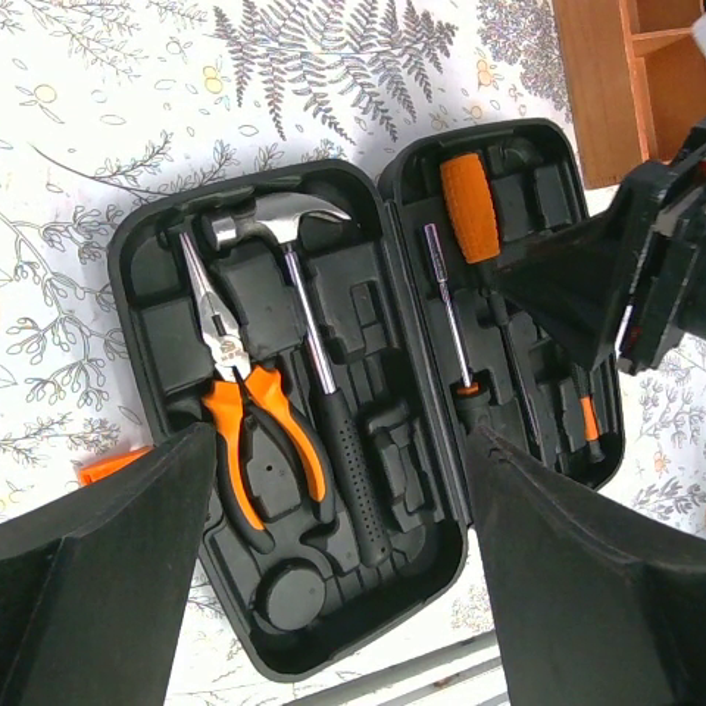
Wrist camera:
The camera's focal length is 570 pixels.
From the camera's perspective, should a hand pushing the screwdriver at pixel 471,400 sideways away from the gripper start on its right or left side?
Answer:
Left.
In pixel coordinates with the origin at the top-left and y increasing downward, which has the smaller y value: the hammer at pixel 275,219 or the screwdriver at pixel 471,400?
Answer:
The hammer.
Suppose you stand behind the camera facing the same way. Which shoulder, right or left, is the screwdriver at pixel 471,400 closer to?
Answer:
Right.
